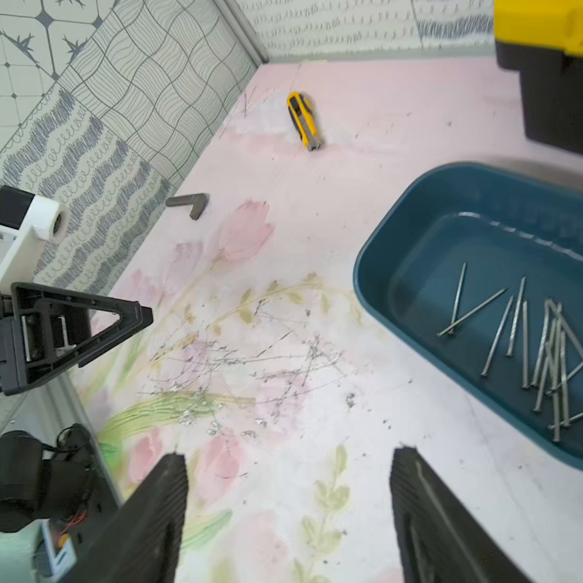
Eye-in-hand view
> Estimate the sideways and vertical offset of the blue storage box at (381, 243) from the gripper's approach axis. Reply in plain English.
In the gripper frame, pointing the fingers straight at the blue storage box at (381, 243) calls for a shift of 9.5 centimetres right and 5.3 centimetres down.
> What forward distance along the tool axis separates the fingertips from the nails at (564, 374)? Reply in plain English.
Moving straight along its axis, the tool tip reaches the level of the nails at (564, 374) after 15.1 centimetres.
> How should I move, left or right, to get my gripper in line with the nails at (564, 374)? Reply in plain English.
Compared with the jaws, the nails at (564, 374) are off to the right.
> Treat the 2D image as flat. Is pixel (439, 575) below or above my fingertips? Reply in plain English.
Pixel (439, 575) appears below the fingertips in the 2D image.
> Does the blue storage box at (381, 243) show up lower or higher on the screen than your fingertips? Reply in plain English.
In the picture, the blue storage box at (381, 243) appears higher than the fingertips.
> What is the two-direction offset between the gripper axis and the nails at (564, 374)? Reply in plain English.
In the tool frame, pointing the fingers straight at the nails at (564, 374) calls for a shift of 21.5 centimetres right and 10.5 centimetres down.
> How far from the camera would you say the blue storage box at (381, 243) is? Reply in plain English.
The blue storage box at (381, 243) lies at roughly 36.0 centimetres from the camera.
